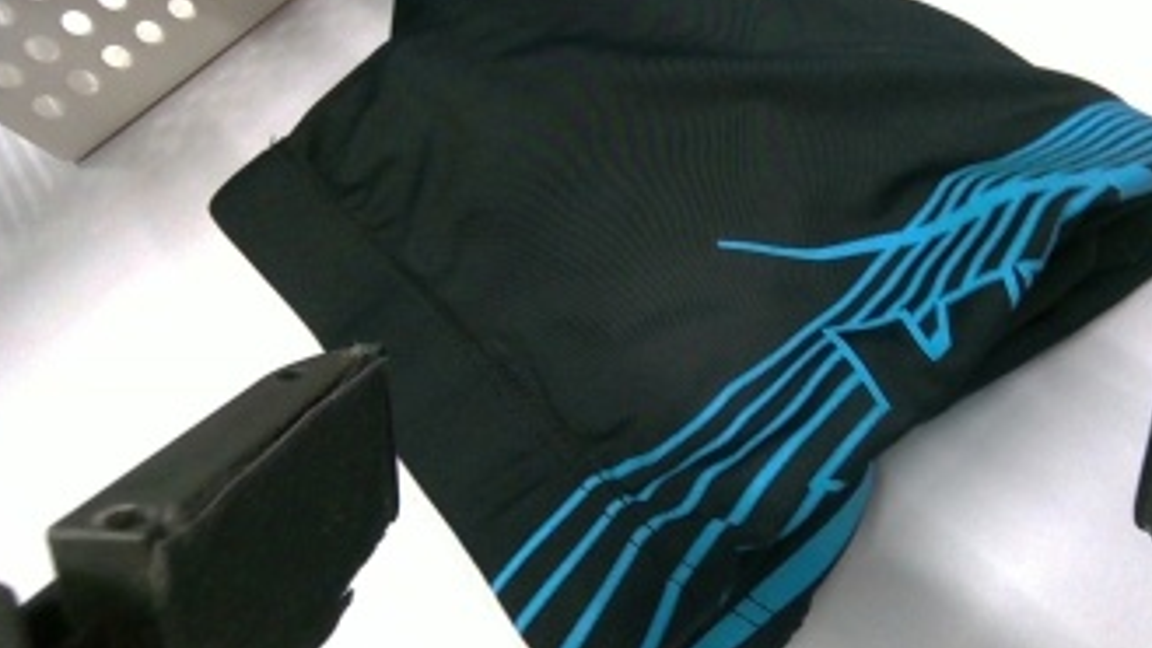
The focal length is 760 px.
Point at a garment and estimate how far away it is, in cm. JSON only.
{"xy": [698, 204], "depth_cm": 17.2}
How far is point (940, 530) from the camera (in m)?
0.142
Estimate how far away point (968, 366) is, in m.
0.127
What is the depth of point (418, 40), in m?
0.216
